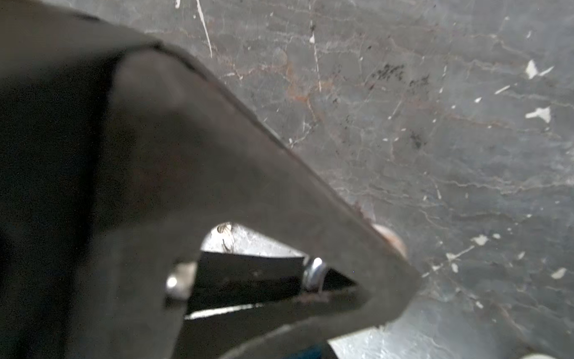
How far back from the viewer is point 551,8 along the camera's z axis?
182 millimetres

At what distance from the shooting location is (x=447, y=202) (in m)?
0.176

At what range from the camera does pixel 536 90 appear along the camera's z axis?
0.177 metres

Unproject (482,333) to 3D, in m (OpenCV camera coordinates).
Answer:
(0.106, 0.079, 0.164)

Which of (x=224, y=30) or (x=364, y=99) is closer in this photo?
(x=364, y=99)

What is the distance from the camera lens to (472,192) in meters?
0.175

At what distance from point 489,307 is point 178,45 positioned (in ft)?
0.872

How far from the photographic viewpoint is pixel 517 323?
16.2 centimetres

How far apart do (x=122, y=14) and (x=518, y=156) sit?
0.307 meters

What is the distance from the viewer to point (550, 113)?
0.572ft

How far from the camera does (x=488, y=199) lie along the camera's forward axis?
173 millimetres

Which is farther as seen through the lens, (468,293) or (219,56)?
(219,56)

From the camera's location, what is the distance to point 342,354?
17.3 cm

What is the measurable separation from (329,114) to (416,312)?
12.6cm

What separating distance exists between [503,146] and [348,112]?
3.45 inches

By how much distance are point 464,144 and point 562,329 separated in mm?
101

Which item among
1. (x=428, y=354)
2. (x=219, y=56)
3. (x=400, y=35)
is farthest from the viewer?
(x=219, y=56)

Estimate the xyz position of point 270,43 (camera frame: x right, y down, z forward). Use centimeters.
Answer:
(-1.3, -9.3, 21.0)

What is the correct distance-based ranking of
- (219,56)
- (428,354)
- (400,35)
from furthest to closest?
(219,56) → (400,35) → (428,354)

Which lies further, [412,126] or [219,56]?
[219,56]

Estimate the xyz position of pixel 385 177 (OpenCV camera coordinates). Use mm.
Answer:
(59, -1, 184)

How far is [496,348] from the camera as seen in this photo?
162 millimetres

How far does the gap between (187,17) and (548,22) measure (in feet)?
0.773
